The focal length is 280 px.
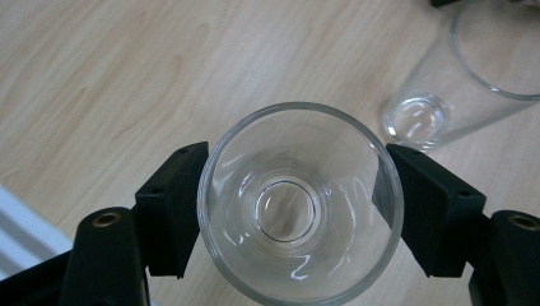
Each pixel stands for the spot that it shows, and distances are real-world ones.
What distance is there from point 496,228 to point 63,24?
0.37m

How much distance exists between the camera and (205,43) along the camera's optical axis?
267 mm

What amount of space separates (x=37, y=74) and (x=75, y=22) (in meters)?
0.07

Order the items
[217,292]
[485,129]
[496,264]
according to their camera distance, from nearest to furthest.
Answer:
[496,264] < [217,292] < [485,129]

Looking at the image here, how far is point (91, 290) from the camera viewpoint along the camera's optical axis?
0.162ft

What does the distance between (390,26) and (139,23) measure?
0.25m

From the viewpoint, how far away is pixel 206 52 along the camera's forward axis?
10.41 inches

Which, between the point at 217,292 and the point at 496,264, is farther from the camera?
the point at 217,292

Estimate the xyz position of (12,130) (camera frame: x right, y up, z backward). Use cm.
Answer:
(-23.9, 2.1, -25.4)

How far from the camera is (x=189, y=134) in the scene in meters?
0.24

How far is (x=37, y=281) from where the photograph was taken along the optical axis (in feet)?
0.20

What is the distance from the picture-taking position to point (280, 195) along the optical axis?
7.24 inches

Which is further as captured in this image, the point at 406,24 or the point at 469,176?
the point at 406,24

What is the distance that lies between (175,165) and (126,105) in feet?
0.67

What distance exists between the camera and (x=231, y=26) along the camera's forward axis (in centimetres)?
27.1

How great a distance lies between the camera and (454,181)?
75 millimetres

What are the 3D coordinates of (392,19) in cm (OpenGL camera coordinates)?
(11.8, 12.9, -26.5)

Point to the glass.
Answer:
(299, 204)
